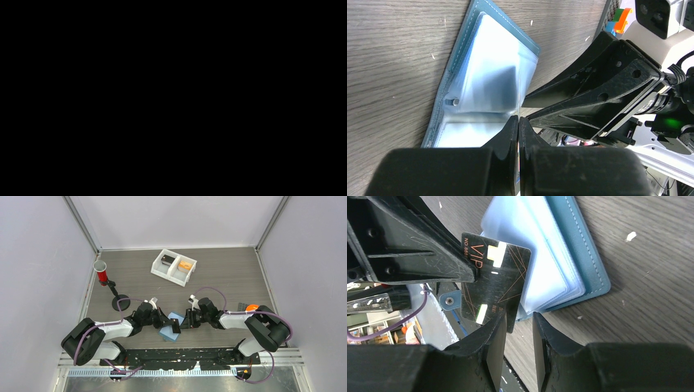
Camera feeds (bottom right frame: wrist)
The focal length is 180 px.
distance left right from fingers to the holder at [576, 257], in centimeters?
Right by 4 centimeters.
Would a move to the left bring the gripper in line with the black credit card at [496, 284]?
Yes.
